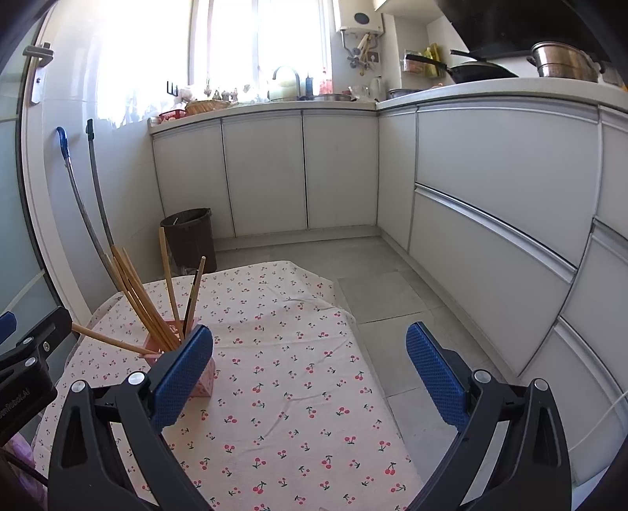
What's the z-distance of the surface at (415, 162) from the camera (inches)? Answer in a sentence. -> The camera sees the surface at (415, 162) at a depth of 33.2 inches.
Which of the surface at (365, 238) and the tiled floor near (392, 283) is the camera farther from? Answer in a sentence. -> In this photo, of the surface at (365, 238) and the tiled floor near (392, 283), the more distant one is the surface at (365, 238).
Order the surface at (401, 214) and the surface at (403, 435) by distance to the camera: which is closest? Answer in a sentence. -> Comparing how far the surface at (401, 214) and the surface at (403, 435) are from the camera, the nearer is the surface at (403, 435).
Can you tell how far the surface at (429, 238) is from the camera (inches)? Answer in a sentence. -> The estimated depth of the surface at (429, 238) from the camera is 33.1 inches.
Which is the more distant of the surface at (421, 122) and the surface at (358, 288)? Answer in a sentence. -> Looking at the surface at (421, 122) and the surface at (358, 288), the one further back is the surface at (358, 288).
